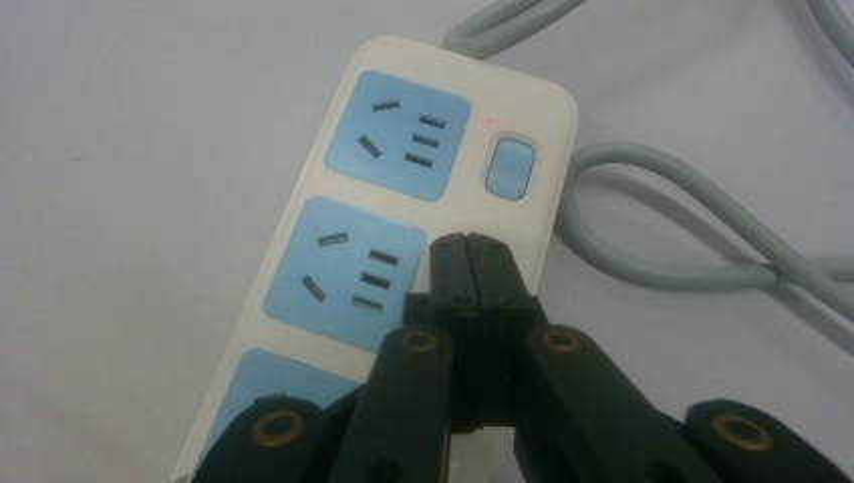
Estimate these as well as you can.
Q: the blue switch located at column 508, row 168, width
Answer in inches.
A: 0.4 in
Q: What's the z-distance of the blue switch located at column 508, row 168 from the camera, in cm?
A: 12.3 cm
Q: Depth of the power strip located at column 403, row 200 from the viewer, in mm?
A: 119 mm
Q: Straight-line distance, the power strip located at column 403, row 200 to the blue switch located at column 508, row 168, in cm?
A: 3.1 cm
